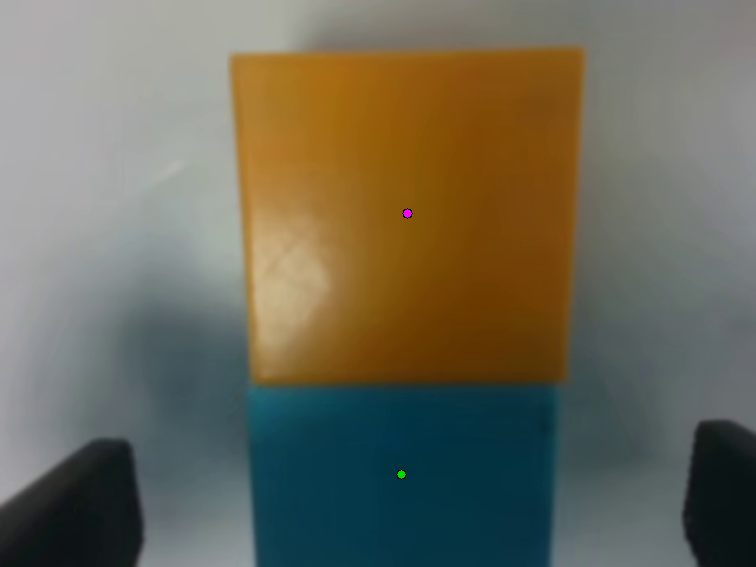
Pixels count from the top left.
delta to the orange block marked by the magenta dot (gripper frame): right by 1 mm / up by 46 mm / back by 8 mm
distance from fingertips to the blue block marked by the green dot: 17 mm
